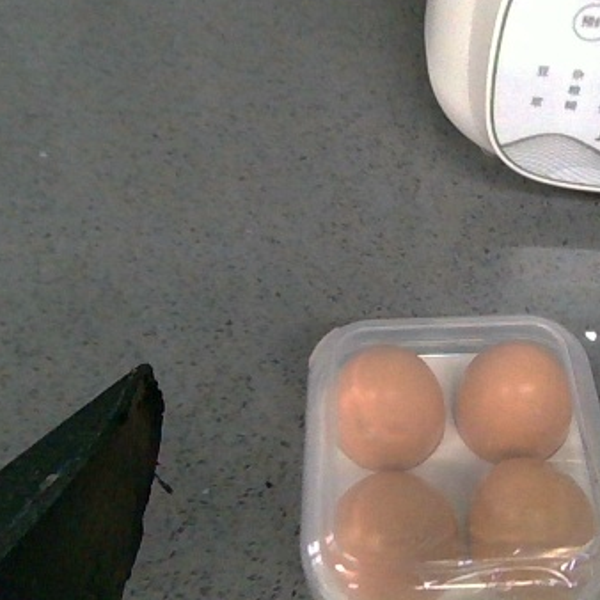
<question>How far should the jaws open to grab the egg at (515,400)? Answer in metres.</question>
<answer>I'd say 0.038 metres.</answer>
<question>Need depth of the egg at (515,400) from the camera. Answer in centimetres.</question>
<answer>The depth is 24.0 centimetres.</answer>
